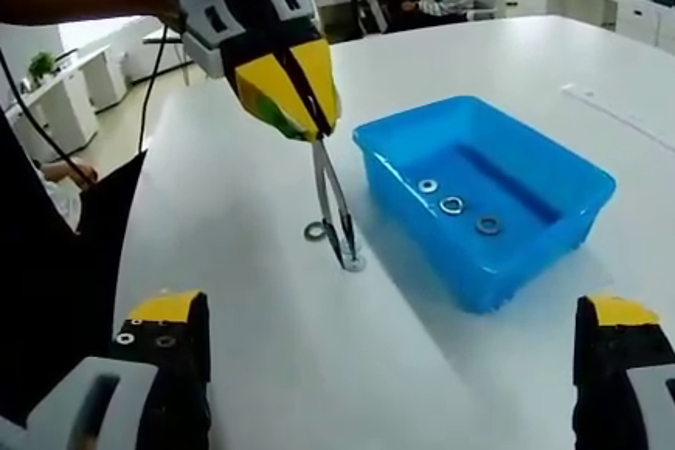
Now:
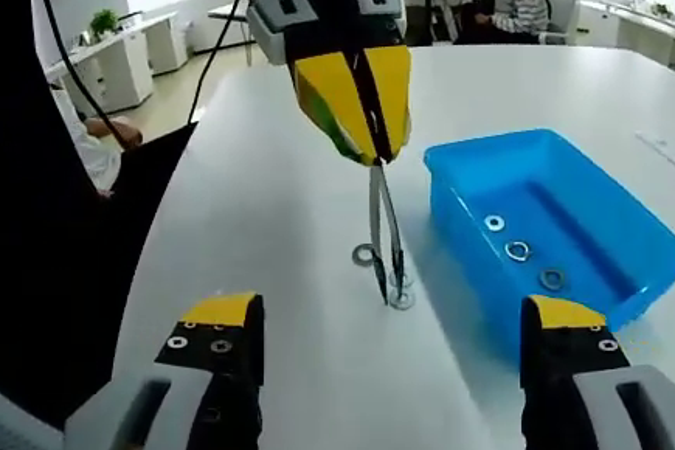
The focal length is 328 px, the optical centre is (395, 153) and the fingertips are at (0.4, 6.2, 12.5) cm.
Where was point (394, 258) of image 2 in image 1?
[344, 224]
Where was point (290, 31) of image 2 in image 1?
[225, 46]
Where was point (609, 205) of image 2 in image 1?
[531, 152]
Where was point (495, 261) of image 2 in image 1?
[432, 218]
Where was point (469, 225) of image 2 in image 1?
[404, 191]
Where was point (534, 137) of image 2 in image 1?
[454, 104]
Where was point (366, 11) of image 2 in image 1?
[285, 17]
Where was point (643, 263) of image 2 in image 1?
[570, 196]
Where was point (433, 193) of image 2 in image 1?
[367, 167]
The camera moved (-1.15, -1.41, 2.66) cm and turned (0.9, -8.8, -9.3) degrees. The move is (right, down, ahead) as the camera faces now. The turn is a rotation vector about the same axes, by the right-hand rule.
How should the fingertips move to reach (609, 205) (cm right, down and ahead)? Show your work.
Match in image 1: (531, 152)
Lens distortion: too large to triangulate
Estimated depth: about 19.8 cm
Right of the camera: about 15.3 cm
Down from the camera: about 3.8 cm
Offset = (right, down, depth) - fingertips = (15.3, 3.8, 19.8) - (0.4, 6.2, 12.5) = (14.9, -2.4, 7.3) cm
Between the fingers? no
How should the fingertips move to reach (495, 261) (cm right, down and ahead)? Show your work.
Match in image 1: (432, 218)
Lens distortion: too large to triangulate
Estimated depth: about 15.5 cm
Right of the camera: about 5.1 cm
Down from the camera: about 5.5 cm
Offset = (right, down, depth) - fingertips = (5.1, 5.5, 15.5) - (0.4, 6.2, 12.5) = (4.7, -0.7, 3.0) cm
Between the fingers? no
